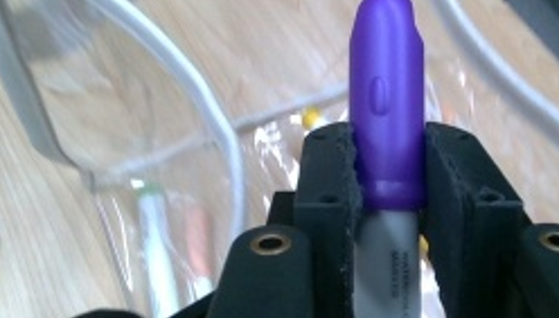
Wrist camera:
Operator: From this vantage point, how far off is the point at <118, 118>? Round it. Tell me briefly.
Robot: Along the camera's viewing axis, the point at <118, 118> is 35 cm out.
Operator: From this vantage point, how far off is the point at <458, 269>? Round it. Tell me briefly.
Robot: Along the camera's viewing axis, the point at <458, 269> is 8 cm out.
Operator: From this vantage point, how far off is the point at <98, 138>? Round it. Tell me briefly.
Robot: Along the camera's viewing axis, the point at <98, 138> is 34 cm out.
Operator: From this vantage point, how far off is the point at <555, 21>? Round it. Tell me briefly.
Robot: Along the camera's viewing axis, the point at <555, 21> is 131 cm out.
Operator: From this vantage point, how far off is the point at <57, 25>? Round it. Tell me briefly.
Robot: Along the camera's viewing axis, the point at <57, 25> is 18 cm out.
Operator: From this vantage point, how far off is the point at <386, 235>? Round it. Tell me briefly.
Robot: Along the camera's viewing axis, the point at <386, 235> is 9 cm out.
